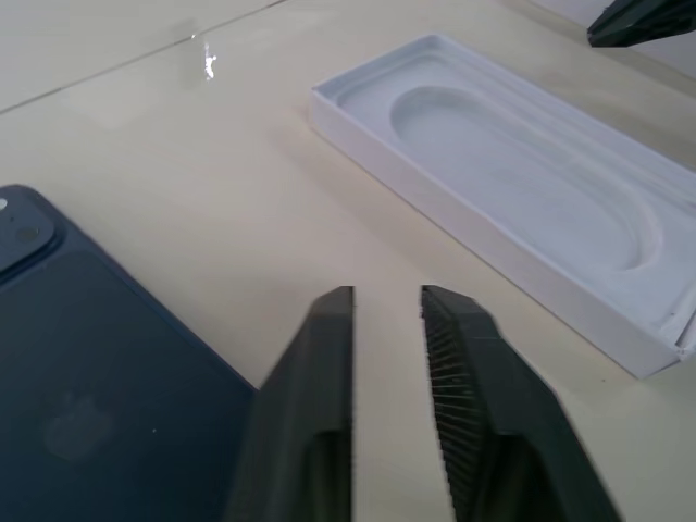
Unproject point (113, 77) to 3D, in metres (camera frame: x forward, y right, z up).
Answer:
(0.235, -0.130, 0.103)

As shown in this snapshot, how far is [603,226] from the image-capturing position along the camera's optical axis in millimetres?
199

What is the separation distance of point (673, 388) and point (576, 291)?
0.173 feet

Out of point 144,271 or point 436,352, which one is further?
point 144,271

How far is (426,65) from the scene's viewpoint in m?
0.244

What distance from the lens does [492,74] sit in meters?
0.236

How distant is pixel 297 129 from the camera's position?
22.4cm

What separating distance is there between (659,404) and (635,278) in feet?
0.164

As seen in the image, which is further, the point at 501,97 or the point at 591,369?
the point at 501,97

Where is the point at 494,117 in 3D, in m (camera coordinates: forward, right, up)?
(0.232, 0.078, 0.079)

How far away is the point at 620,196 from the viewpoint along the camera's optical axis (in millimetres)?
205

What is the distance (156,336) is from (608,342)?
163mm

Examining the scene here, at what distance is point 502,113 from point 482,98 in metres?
0.014

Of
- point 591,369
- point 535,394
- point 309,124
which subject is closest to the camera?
point 535,394

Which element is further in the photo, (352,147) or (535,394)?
(352,147)

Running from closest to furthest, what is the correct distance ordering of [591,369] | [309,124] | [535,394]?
1. [535,394]
2. [591,369]
3. [309,124]

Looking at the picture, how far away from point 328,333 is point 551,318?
0.132 meters

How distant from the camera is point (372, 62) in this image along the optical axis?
22.8 centimetres

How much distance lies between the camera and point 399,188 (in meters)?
0.200

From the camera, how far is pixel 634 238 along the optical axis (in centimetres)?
19.5

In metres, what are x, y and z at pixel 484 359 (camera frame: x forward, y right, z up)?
(0.068, 0.021, -0.015)

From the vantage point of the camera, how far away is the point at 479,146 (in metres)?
0.221

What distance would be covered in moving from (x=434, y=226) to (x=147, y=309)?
0.122 m
